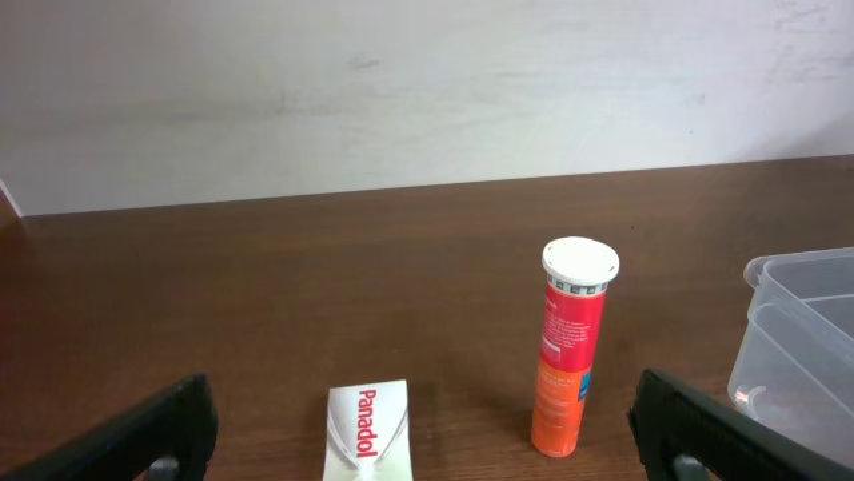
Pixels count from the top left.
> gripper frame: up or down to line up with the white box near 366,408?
down
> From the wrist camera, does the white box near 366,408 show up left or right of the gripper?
left
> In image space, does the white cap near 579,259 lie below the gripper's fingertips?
No.
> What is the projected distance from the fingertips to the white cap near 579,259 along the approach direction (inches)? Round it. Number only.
4
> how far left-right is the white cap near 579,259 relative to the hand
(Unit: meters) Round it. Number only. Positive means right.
+0.07
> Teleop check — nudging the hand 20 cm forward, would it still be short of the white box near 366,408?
No.
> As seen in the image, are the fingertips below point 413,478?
No.
